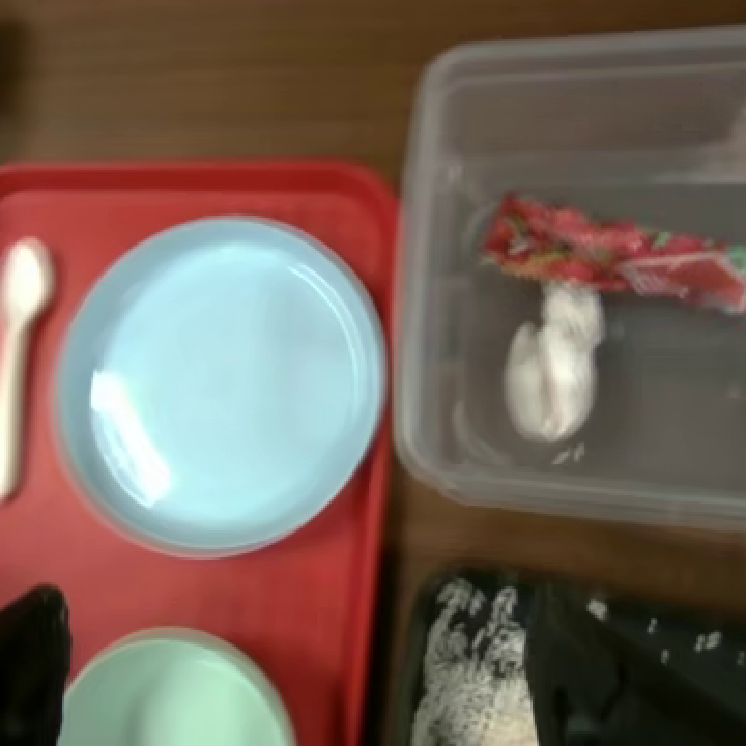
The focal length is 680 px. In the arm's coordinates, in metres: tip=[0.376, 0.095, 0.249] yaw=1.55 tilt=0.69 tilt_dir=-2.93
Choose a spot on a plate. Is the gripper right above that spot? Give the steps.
Plate: pixel (222, 384)
Going straight down, the gripper lands at: (394, 561)
Offset right in the image ~ -0.093 m
Offset up in the image ~ 0.095 m
Image right, in the arm's axes = (cos(yaw), sin(yaw)) = (cos(1.55), sin(1.55)) = (0.021, 1.000)
Image up, in the arm's axes = (-sin(yaw), cos(yaw)) = (-1.000, 0.021)
Move = offset right * image right + offset up * image up = -0.093 * (0.021, 1.000) + 0.095 * (-1.000, 0.021) = (-0.097, -0.091) m
New position = tip + move = (0.376, 0.095) + (-0.097, -0.091) = (0.279, 0.004) m
Distance to move = sqrt((-0.097)**2 + (-0.091)**2) = 0.133 m
Lined up (within 0.02 m)? 0.133 >= 0.02, so no
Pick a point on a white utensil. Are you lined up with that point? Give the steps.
White utensil: pixel (27, 270)
Going straight down, the gripper lands at: (394, 561)
Offset right in the image ~ -0.220 m
Offset up in the image ~ 0.170 m
Image right, in the arm's axes = (cos(yaw), sin(yaw)) = (cos(1.55), sin(1.55)) = (0.021, 1.000)
Image up, in the arm's axes = (-sin(yaw), cos(yaw)) = (-1.000, 0.021)
Move = offset right * image right + offset up * image up = -0.220 * (0.021, 1.000) + 0.170 * (-1.000, 0.021) = (-0.175, -0.216) m
New position = tip + move = (0.376, 0.095) + (-0.175, -0.216) = (0.201, -0.121) m
Distance to move = sqrt((-0.175)**2 + (-0.216)**2) = 0.278 m
Lined up (within 0.02 m)? 0.278 >= 0.02, so no
